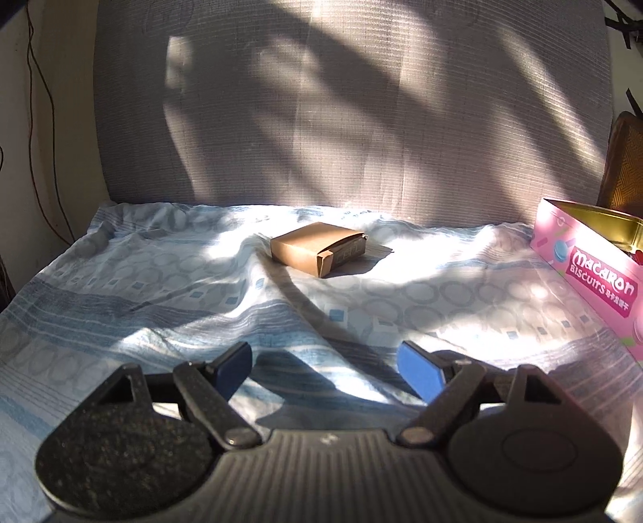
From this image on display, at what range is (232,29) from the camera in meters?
0.250

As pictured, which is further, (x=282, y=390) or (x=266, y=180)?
(x=266, y=180)

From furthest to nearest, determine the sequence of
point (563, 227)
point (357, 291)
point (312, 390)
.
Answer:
1. point (563, 227)
2. point (357, 291)
3. point (312, 390)

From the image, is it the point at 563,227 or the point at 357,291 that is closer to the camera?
the point at 357,291

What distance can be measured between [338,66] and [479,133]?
0.631 feet

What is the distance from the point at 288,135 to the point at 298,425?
0.314 meters

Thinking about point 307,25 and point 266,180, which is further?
point 266,180

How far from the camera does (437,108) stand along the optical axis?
0.997 ft

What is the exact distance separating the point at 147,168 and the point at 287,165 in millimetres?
203

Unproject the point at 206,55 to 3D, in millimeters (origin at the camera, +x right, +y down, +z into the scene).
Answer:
(-148, -267, 266)

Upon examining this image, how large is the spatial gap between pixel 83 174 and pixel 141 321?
33.4 centimetres

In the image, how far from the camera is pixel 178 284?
0.826ft

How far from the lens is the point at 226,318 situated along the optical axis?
0.689ft

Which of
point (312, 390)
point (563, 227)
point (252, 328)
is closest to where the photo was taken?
point (312, 390)

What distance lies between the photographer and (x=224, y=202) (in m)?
0.380

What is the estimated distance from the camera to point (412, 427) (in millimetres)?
63

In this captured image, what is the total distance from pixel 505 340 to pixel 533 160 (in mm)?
295

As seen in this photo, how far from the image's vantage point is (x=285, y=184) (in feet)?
1.204

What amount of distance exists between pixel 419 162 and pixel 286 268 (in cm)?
21.7

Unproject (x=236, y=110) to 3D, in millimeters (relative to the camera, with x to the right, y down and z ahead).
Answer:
(-112, -201, 310)

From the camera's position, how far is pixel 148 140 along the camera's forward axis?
1.049 ft

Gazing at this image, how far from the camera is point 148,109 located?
11.62 inches

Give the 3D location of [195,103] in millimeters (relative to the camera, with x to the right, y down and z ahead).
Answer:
(-167, -216, 300)
